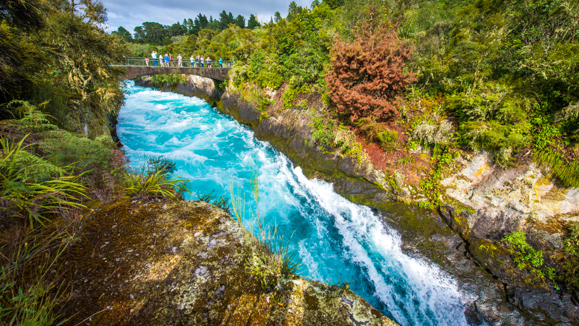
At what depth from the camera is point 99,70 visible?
8188 millimetres

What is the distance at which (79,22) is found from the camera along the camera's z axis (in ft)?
24.5

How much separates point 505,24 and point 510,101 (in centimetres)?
386

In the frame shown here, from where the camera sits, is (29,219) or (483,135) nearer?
(29,219)

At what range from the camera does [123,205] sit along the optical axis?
9.25 ft

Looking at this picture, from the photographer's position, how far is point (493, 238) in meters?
5.87

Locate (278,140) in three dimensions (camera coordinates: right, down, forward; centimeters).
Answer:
(-66, -140, 1214)

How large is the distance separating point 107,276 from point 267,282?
156 centimetres

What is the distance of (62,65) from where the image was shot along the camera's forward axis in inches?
293

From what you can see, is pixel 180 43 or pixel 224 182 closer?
pixel 224 182

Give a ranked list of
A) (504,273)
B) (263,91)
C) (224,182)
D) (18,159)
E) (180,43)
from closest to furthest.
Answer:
(18,159), (504,273), (224,182), (263,91), (180,43)

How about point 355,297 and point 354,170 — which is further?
point 354,170

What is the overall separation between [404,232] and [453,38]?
936 cm

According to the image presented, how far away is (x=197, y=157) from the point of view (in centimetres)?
1123

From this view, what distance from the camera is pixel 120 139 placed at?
12.7m

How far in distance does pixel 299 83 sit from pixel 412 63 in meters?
5.94

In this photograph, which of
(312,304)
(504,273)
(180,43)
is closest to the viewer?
(312,304)

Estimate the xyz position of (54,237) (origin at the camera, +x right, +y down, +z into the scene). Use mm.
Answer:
(-2467, 779, 2055)

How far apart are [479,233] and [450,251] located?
106 centimetres

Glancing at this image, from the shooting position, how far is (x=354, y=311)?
75.0 inches

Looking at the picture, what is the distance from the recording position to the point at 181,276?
6.66 feet

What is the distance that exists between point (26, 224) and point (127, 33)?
89822 millimetres

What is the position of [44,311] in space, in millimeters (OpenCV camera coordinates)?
(-1764, 1073, 1410)
